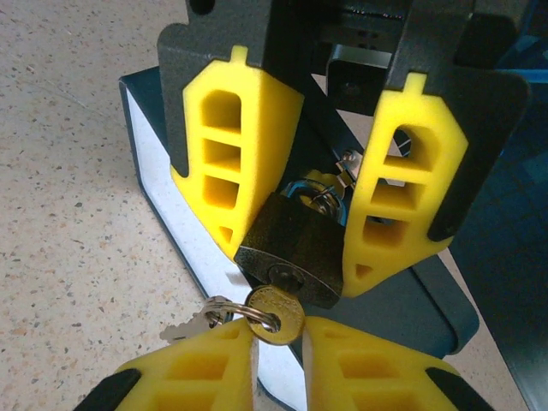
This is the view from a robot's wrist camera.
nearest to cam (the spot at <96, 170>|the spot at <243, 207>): the spot at <243, 207>
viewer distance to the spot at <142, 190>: 23.7 centimeters
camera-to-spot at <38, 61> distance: 23.7 centimeters
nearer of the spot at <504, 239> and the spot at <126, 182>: the spot at <126, 182>
